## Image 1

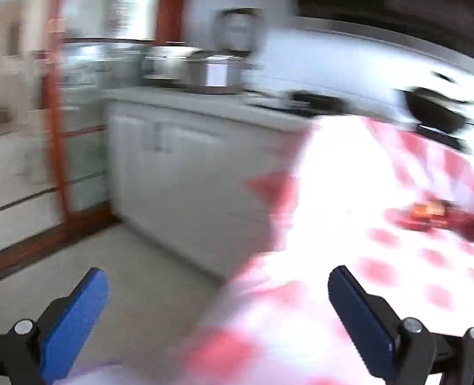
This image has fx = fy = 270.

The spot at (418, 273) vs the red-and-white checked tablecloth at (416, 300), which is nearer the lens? the red-and-white checked tablecloth at (416, 300)
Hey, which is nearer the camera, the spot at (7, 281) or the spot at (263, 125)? the spot at (263, 125)
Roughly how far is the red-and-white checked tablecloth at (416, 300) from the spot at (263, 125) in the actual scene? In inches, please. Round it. about 23 in
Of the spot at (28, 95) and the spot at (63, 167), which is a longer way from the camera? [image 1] the spot at (63, 167)
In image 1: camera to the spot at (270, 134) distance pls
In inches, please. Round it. about 30 in
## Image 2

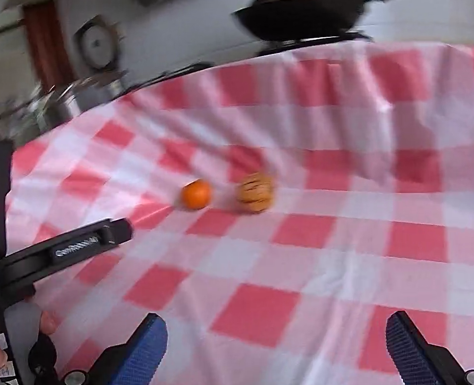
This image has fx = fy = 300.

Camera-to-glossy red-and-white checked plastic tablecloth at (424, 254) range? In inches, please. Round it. about 9 in
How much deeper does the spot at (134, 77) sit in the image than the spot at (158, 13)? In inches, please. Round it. about 7 in
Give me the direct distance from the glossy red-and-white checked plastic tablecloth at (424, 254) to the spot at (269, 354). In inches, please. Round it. about 6 in
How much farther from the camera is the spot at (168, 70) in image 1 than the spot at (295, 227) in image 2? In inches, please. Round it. 34 in
